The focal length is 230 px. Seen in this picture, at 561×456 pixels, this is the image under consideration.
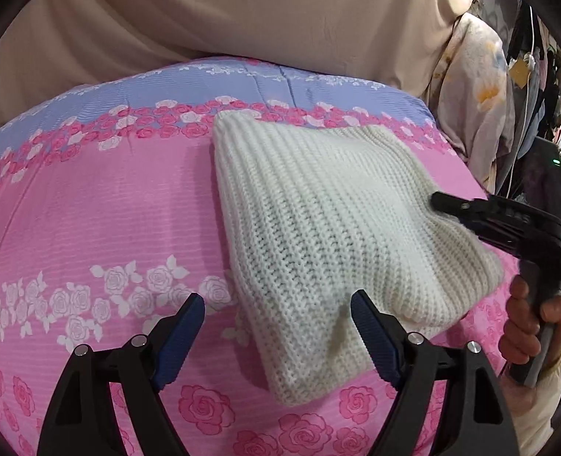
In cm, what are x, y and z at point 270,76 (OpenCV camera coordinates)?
(-2.0, -34.6, 43.2)

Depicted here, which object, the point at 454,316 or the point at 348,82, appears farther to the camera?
the point at 348,82

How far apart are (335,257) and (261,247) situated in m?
0.046

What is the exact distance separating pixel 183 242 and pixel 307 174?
11.5 cm

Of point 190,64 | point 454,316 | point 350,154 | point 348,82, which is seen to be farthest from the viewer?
point 348,82

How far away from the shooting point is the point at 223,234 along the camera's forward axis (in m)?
0.191

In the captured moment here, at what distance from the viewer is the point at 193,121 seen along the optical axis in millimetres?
282

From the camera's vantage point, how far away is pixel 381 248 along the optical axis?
0.139 meters

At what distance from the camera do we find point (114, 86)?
29.3 centimetres

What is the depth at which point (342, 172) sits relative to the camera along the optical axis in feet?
0.591

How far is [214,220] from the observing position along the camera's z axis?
0.197m

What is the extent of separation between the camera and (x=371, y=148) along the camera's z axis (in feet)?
0.750

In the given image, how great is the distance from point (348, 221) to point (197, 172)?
0.542ft

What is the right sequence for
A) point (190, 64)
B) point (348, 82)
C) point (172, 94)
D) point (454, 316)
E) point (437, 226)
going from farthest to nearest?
point (348, 82), point (190, 64), point (172, 94), point (437, 226), point (454, 316)

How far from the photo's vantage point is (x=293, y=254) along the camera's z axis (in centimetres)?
13.3

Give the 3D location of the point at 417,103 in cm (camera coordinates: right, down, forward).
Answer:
(42.1, -38.5, 52.2)

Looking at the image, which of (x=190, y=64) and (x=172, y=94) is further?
(x=190, y=64)

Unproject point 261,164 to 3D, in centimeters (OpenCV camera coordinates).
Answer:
(-1.4, -4.9, 17.0)

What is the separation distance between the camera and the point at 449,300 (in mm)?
139

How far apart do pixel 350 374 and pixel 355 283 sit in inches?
2.29

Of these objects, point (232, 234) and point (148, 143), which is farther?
point (148, 143)

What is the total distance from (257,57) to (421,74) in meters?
0.544

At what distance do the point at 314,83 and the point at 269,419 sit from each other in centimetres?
58.0
